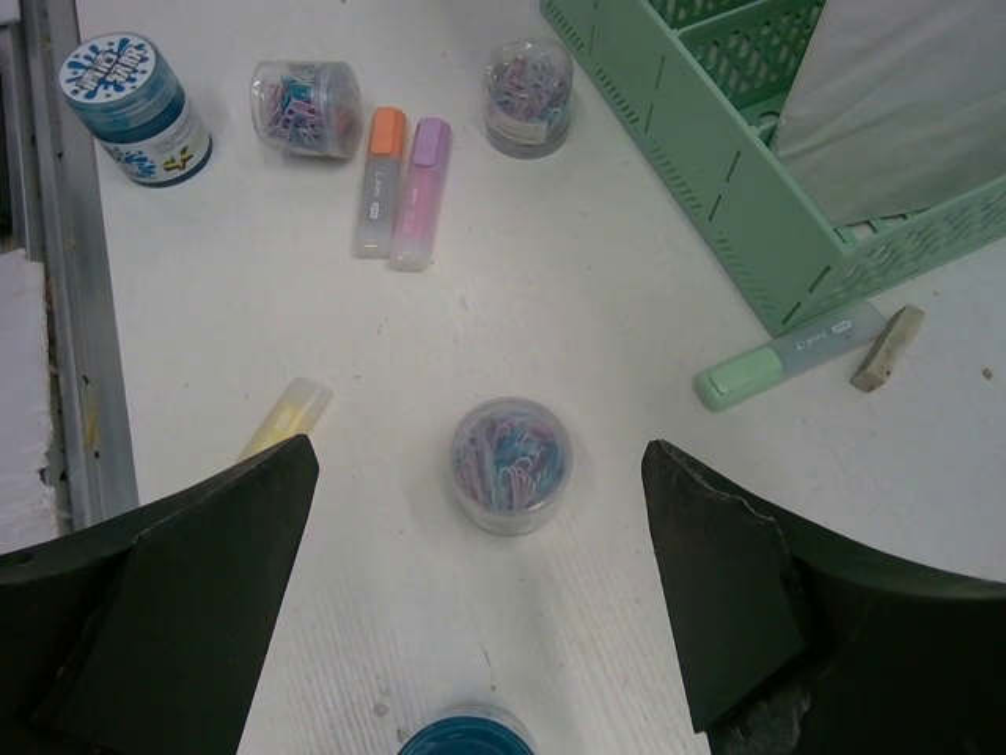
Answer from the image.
To approach the blue jar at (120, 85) from the side away from the purple highlighter at (431, 145), do I come in from the right or left, in the camera view?
Left.
If the image were spun half a turn in its own plane, would the orange highlighter at (382, 172) lie to the left or right of the blue jar?
Left.
